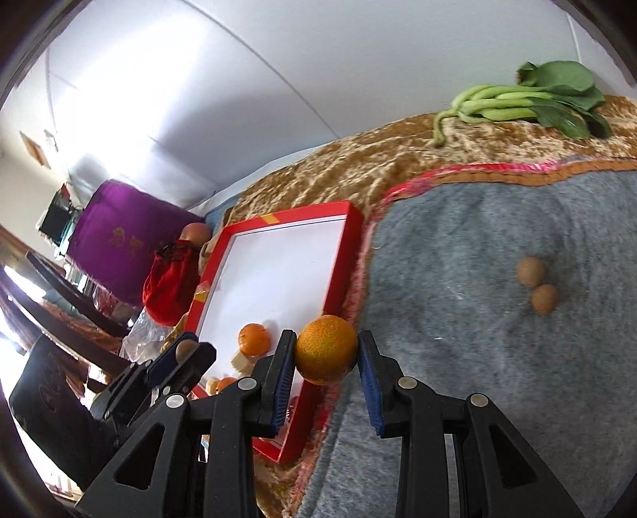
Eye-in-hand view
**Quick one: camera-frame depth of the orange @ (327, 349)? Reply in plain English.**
9.8 cm, roughly.

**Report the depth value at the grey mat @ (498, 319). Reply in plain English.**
14.0 cm, roughly.

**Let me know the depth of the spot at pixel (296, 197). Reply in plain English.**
That's 33.4 cm.

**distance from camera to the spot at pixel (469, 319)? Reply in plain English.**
Roughly 15.4 cm.

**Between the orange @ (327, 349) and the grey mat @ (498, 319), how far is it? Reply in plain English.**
I'd say 12.9 cm.

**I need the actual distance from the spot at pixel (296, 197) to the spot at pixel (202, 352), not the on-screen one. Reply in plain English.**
Just about 24.9 cm.

